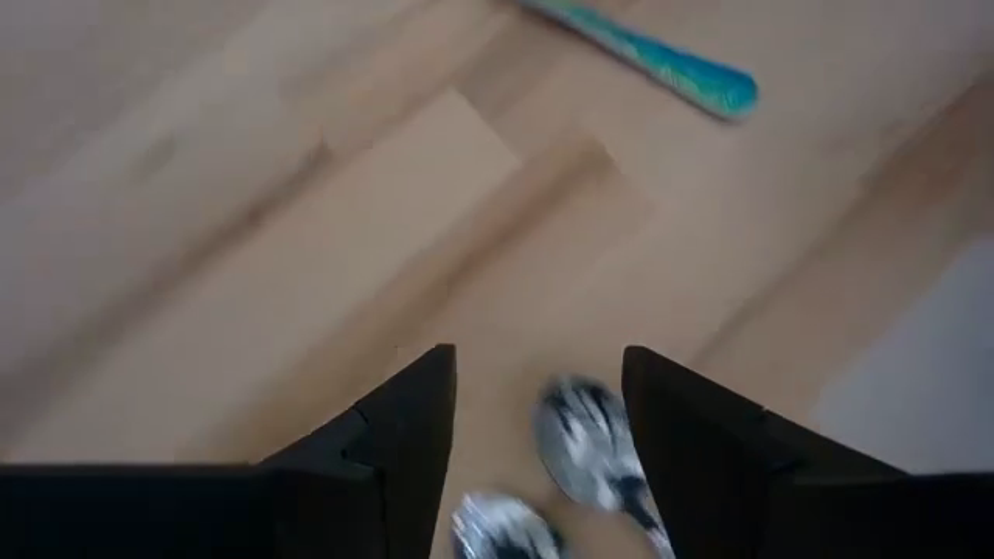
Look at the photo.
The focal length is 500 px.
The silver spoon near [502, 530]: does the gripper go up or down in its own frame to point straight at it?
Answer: down
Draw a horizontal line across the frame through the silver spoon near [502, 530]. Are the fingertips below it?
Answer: no
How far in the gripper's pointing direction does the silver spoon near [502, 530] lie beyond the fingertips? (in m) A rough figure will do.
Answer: 0.04 m
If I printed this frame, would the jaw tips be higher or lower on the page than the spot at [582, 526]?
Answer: higher
